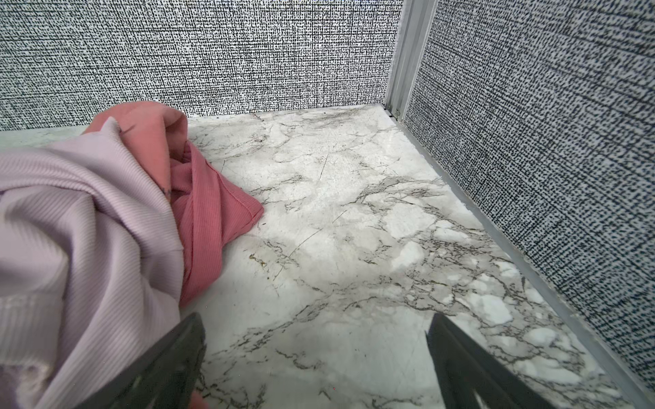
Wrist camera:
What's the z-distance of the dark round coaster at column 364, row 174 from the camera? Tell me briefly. I don't see any dark round coaster in this image.
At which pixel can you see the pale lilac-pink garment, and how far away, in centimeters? column 89, row 218, 12.7 centimetres
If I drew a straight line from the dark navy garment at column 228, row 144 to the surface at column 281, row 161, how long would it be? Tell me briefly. I can't find the dark navy garment in this picture.
